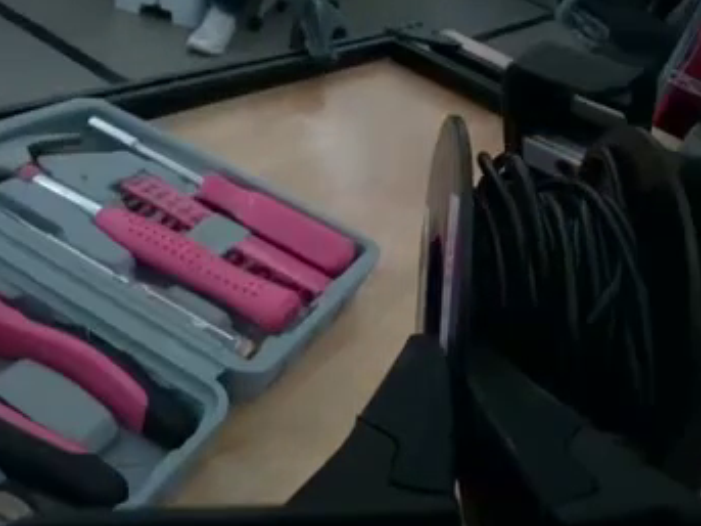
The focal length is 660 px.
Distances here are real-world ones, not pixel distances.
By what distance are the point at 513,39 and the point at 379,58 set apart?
120.01 inches

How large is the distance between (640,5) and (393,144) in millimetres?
2951

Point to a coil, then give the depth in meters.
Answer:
(565, 271), 0.117 meters

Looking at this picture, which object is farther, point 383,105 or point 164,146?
point 383,105

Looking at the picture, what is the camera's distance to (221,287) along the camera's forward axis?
29.7 centimetres

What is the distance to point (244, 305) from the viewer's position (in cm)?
29.3

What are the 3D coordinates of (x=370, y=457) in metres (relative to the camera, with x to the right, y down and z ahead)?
(0.002, 0.020, 0.067)

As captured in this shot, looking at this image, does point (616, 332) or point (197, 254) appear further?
point (197, 254)

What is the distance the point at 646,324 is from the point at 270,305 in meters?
0.197

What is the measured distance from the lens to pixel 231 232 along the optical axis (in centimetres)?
33.6

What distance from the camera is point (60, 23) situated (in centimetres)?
247.0

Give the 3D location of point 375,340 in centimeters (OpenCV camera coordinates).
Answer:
(1.3, 3.8, 32.9)

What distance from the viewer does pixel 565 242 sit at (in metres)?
0.119

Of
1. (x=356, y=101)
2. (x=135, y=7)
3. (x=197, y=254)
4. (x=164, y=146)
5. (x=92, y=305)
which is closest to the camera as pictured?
(x=92, y=305)

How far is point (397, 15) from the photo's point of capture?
3.236 meters

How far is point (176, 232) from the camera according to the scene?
320mm

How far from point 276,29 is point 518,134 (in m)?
2.897

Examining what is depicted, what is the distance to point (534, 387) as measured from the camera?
8.4 cm
